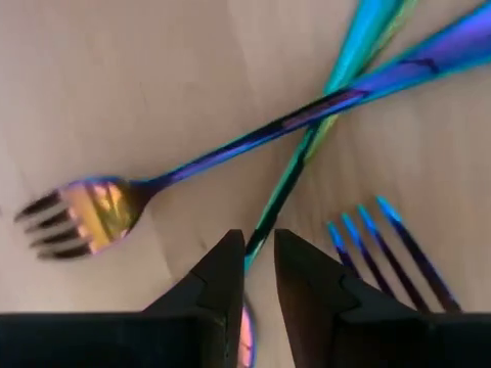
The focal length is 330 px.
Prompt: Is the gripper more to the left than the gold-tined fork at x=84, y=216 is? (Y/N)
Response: N

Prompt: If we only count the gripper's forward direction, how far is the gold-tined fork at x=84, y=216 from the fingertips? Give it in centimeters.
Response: 0.6

